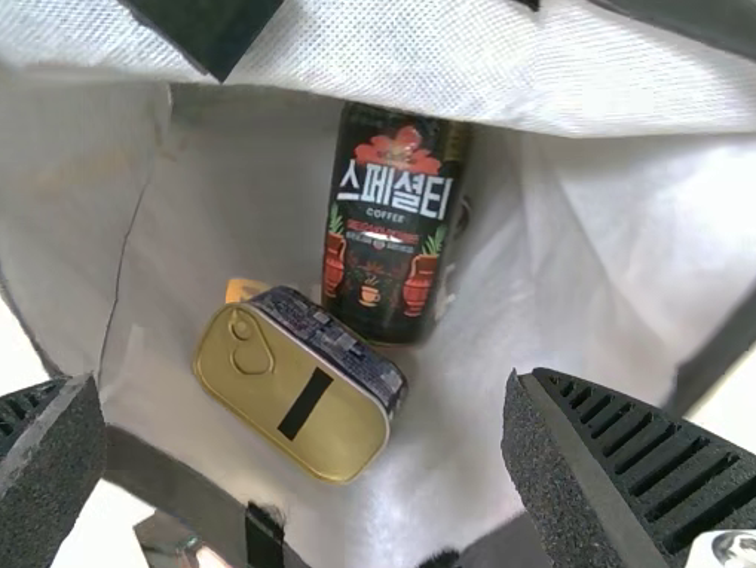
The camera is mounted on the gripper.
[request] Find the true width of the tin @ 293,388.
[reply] 7.0cm.
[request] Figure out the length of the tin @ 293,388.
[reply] 10.1cm.
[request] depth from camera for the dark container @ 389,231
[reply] 29.0cm.
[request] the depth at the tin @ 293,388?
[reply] 27.9cm.
